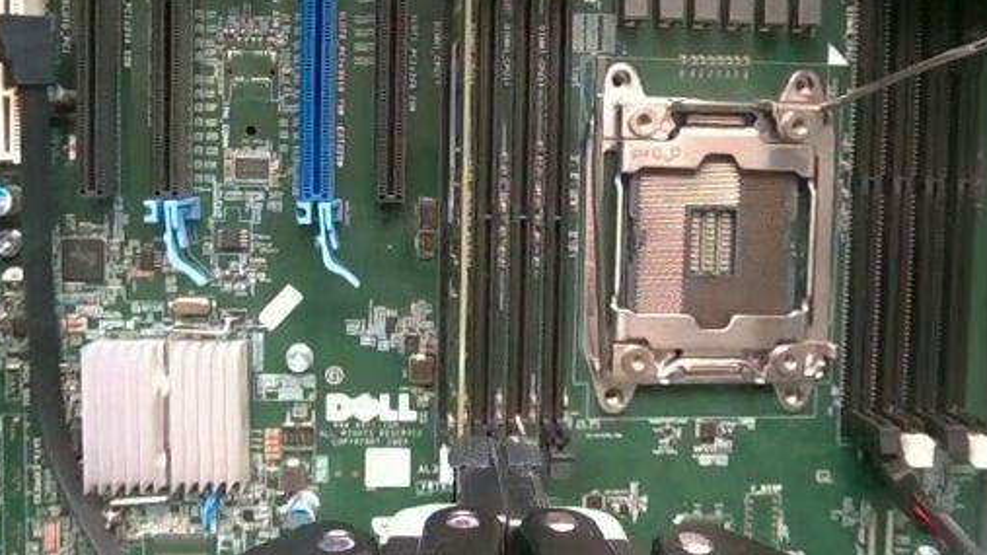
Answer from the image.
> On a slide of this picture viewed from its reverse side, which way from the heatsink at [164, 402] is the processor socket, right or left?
Left
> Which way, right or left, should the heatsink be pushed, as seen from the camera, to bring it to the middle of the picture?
Right
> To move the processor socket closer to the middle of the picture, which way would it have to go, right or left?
Left
